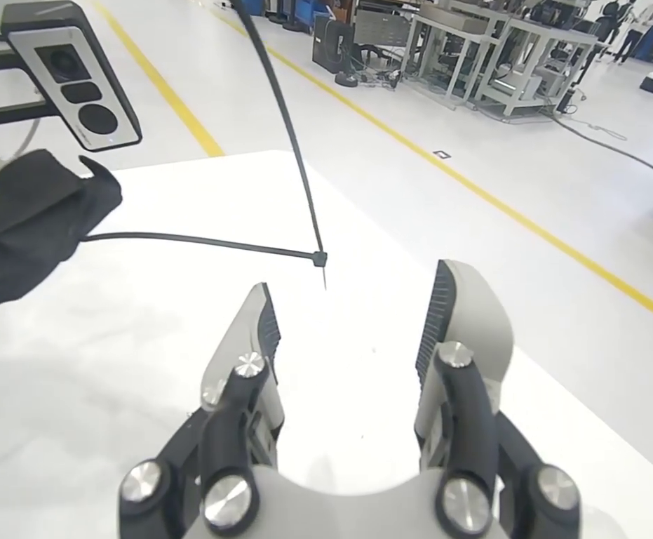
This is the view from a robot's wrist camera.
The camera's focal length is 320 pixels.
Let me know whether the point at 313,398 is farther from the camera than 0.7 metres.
No.
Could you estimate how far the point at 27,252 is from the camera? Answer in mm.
104 millimetres.
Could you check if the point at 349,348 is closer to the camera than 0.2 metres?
No.
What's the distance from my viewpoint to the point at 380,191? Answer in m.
1.998 metres.
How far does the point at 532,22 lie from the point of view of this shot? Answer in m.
2.975 metres.
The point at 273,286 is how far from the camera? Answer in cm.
44.8 centimetres.
